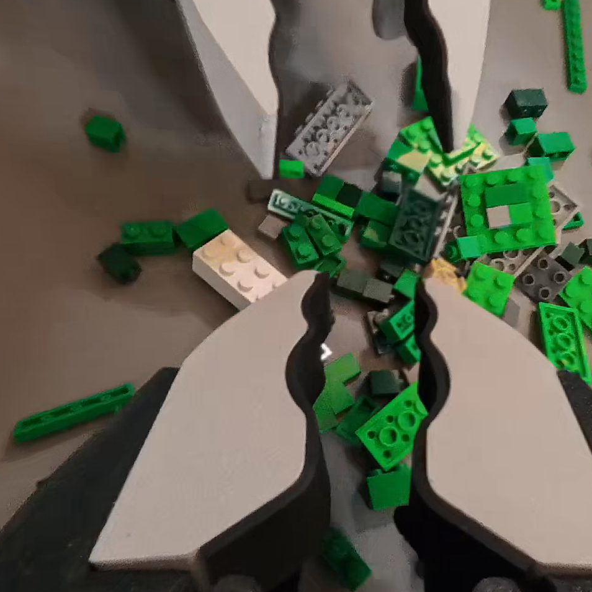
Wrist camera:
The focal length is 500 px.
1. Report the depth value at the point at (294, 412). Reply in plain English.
The distance from the camera to the point at (294, 412) comes out to 8.3 centimetres.
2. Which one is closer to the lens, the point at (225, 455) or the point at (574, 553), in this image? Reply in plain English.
Between the point at (225, 455) and the point at (574, 553), the one closer to the camera is the point at (574, 553).
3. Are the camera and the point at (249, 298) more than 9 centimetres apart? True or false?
true
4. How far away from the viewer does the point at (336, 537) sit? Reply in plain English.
Relative to the camera, the point at (336, 537) sits at a depth of 13.9 centimetres.
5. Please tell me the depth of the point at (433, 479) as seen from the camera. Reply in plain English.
The point at (433, 479) sits 6.9 centimetres from the camera.
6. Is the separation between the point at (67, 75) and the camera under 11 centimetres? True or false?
false
